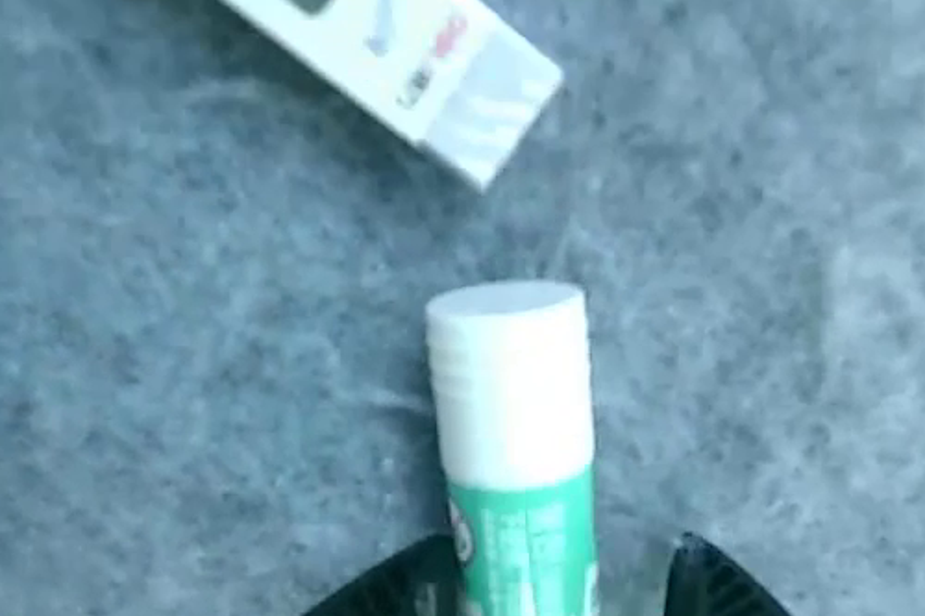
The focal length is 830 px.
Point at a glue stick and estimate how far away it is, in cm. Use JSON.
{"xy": [509, 350], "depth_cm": 9.6}
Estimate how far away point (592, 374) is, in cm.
11.9
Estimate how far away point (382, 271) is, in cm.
11.4
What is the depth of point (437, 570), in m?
0.110
